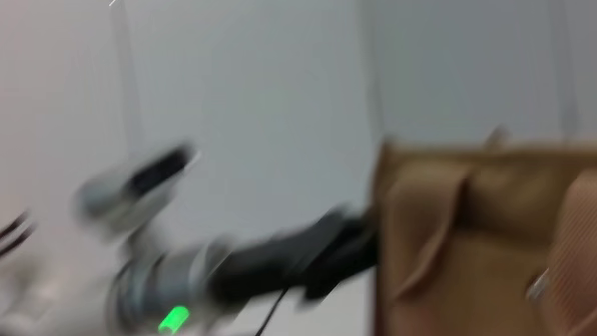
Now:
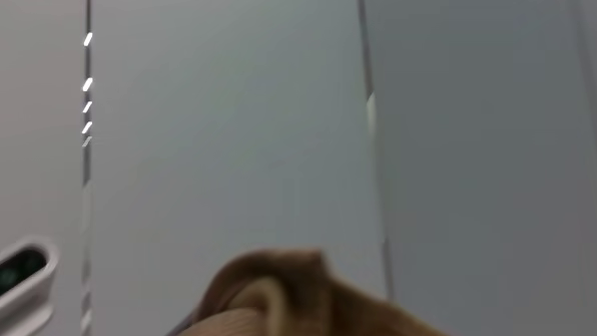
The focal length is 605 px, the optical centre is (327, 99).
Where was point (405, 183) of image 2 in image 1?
[388, 19]
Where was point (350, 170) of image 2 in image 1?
[340, 14]
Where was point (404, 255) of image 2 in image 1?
[390, 79]
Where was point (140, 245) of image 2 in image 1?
[178, 85]
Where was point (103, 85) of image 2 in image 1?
out of view
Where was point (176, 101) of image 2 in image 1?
out of view
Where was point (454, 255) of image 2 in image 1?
[433, 70]
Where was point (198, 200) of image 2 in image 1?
[219, 46]
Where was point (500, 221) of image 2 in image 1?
[469, 35]
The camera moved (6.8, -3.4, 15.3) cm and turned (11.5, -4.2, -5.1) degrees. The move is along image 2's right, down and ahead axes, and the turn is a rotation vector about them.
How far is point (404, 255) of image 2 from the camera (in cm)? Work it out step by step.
In image 1: (390, 79)
Lens distortion: small
Without the rotation = (390, 79) rotated by (-11.5, 4.2, 5.1) degrees = (433, 210)
Parallax in y = 210 − 255 = -45 px
Pixels from centre = 210 − 99 = 111 px
Depth = (focal length × move down − pixels from centre × move ahead) / parallax = (605 × (-3.4) − 111 × 15.3) / (-45) = (-2057 − 1698.3) / (-45) = -3755.3 / (-45) = 83.5 cm
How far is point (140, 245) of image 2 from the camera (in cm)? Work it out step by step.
In image 1: (178, 85)
Lens distortion: small
Without the rotation = (178, 85) rotated by (-11.5, 4.2, 5.1) degrees = (219, 195)
Parallax in x = 219 − 140 = 79 px
Pixels from centre = 219 − 327 = -108 px
Depth = (focal length × move right − pixels from centre × move ahead) / parallax = (605 × 6.8 − (-108) × 15.3) / 79 = (4114 − (-1652.4)) / 79 = 5766.4 / 79 = 73.0 cm
